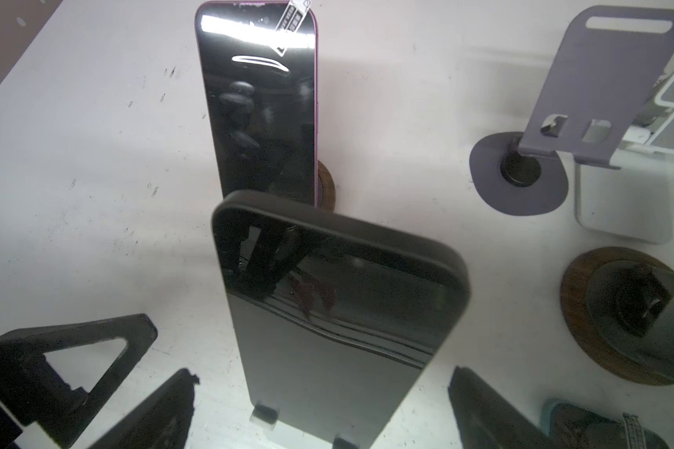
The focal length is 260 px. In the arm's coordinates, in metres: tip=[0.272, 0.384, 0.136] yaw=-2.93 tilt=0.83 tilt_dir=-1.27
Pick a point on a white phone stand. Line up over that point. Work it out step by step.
White phone stand: pixel (263, 419)
Where the gripper would land: (328, 378)
Offset right in the image ≈ -0.044 m
Offset up in the image ≈ -0.028 m
Image right, in the arm's axes = (cos(yaw), sin(yaw)) = (cos(-2.93), sin(-2.93)) = (-0.978, -0.210)
Image up, in the arm's axes = (-sin(yaw), cos(yaw)) = (0.210, -0.978)
Move = offset right * image right + offset up * image up = -0.044 * (-0.978, -0.210) + (-0.028) * (0.210, -0.978) = (0.037, 0.037) m
New position = tip + move = (0.272, 0.384) + (0.037, 0.037) = (0.309, 0.421) m
Length of the move = sqrt(0.037^2 + 0.037^2) = 0.052 m
Lined up to begin with (within 0.02 m)? 0.052 >= 0.02, so no
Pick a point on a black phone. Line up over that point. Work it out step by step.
Black phone: pixel (337, 325)
Where the gripper would land: (328, 378)
Offset right in the image ≈ 0.005 m
Offset up in the image ≈ 0.018 m
Image right, in the arm's axes = (cos(yaw), sin(yaw)) = (cos(-2.93), sin(-2.93)) = (-0.978, -0.210)
Image up, in the arm's axes = (-sin(yaw), cos(yaw)) = (0.210, -0.978)
Move = offset right * image right + offset up * image up = 0.005 * (-0.978, -0.210) + 0.018 * (0.210, -0.978) = (-0.001, -0.019) m
New position = tip + move = (0.272, 0.384) + (-0.001, -0.019) = (0.271, 0.365) m
Length of the move = sqrt((-0.001)^2 + (-0.019)^2) = 0.019 m
Lined up to begin with (within 0.02 m)? 0.019 < 0.02, so yes
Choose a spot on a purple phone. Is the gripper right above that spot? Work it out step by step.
Purple phone: pixel (263, 114)
Where the gripper would land: (328, 378)
Offset right in the image ≈ -0.043 m
Offset up in the image ≈ 0.138 m
Image right, in the arm's axes = (cos(yaw), sin(yaw)) = (cos(-2.93), sin(-2.93)) = (-0.978, -0.210)
Image up, in the arm's axes = (-sin(yaw), cos(yaw)) = (0.210, -0.978)
Move = offset right * image right + offset up * image up = -0.043 * (-0.978, -0.210) + 0.138 * (0.210, -0.978) = (0.071, -0.126) m
New position = tip + move = (0.272, 0.384) + (0.071, -0.126) = (0.343, 0.258) m
Length of the move = sqrt(0.071^2 + (-0.126)^2) = 0.145 m
Lined up (within 0.02 m)? 0.145 >= 0.02, so no
